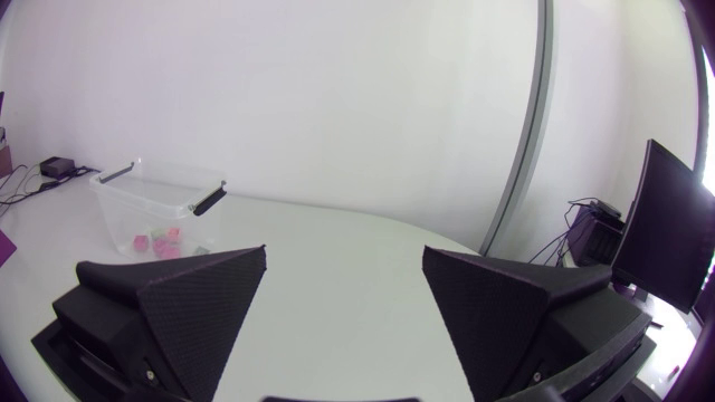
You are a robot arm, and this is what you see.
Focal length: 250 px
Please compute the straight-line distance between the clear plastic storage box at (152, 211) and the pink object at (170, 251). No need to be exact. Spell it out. Ten centimetres
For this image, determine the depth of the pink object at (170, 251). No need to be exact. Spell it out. Thirty-six centimetres
